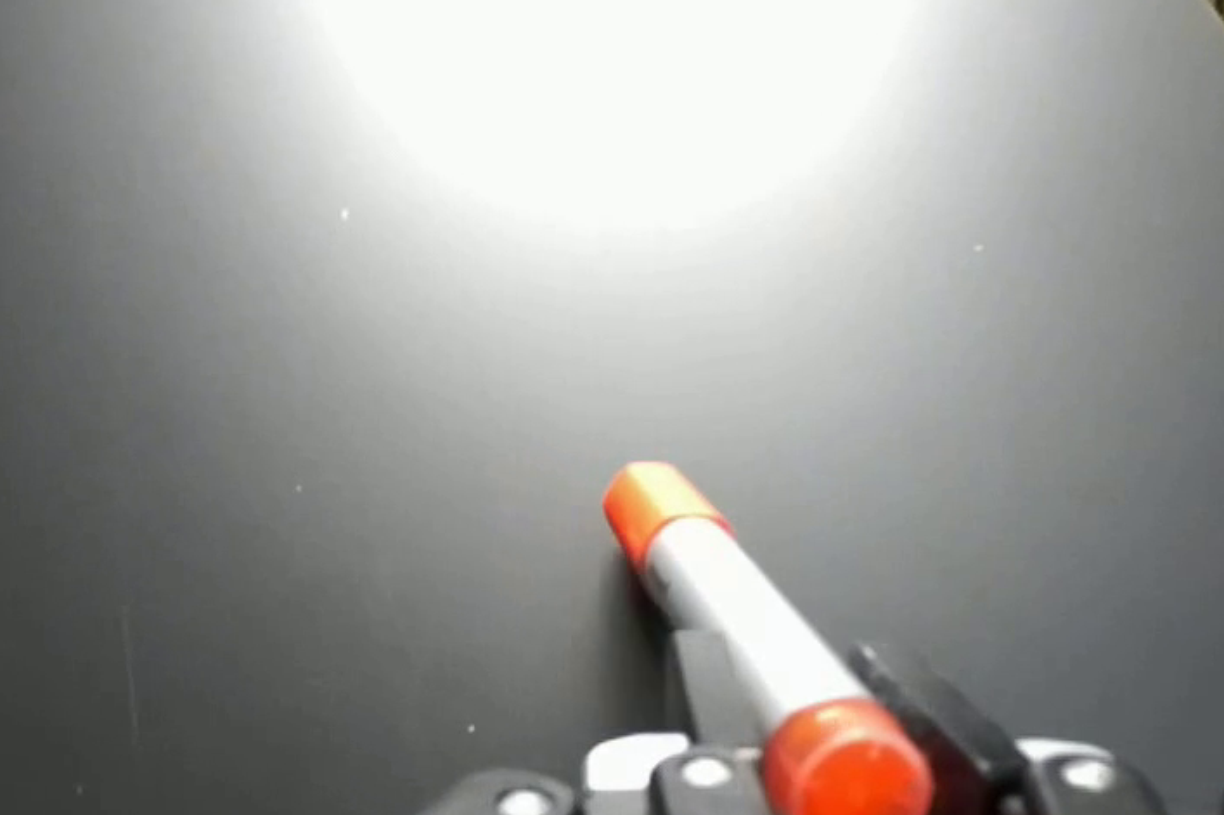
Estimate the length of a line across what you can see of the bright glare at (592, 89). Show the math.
Real size ≈ 12.9 cm
Edge pixels: (366, 89), (871, 89)
Size in the image = 871 - 366 = 505 px
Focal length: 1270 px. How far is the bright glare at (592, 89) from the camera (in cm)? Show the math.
Depth = focal length × real size / size in the image = 1270 × 12.9 / 505 = 32.4 cm
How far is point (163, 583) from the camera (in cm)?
27.9
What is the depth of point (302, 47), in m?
0.338
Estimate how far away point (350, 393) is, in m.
0.294
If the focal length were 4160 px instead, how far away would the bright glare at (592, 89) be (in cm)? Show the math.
Depth = focal length × real size / size in the image = 4160 × 12.9 / 505 = 106.3 cm
